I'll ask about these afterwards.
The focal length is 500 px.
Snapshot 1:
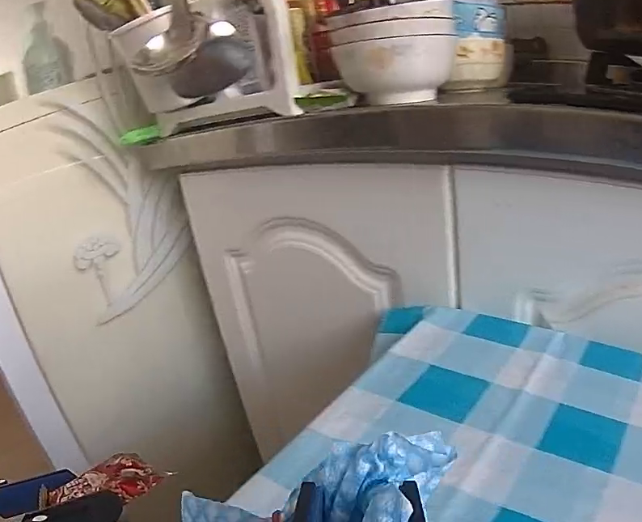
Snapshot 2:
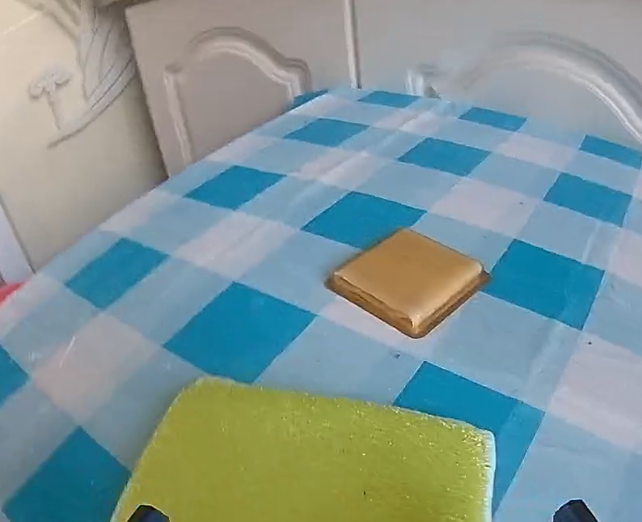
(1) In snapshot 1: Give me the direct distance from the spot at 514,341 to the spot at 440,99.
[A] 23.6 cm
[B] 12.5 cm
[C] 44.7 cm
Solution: A
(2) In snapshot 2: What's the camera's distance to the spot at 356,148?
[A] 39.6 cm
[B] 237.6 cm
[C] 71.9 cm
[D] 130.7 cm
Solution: A
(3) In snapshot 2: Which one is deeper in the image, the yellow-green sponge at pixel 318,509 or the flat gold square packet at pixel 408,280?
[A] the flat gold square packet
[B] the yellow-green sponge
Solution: A
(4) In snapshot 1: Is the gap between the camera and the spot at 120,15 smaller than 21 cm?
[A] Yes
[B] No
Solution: B
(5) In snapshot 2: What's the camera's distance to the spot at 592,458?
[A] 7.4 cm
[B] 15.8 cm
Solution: B
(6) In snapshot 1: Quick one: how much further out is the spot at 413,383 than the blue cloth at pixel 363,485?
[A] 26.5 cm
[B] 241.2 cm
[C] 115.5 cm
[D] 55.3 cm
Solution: A
